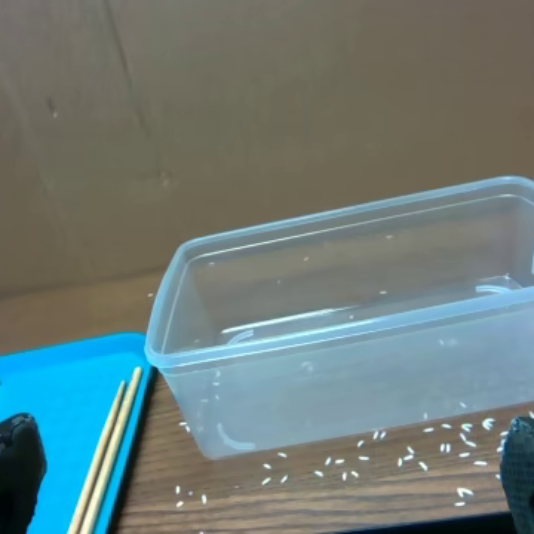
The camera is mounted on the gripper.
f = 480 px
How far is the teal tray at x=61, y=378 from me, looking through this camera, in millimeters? 462 mm.
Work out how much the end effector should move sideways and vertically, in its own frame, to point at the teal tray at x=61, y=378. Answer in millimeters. Left 203 mm, down 220 mm.
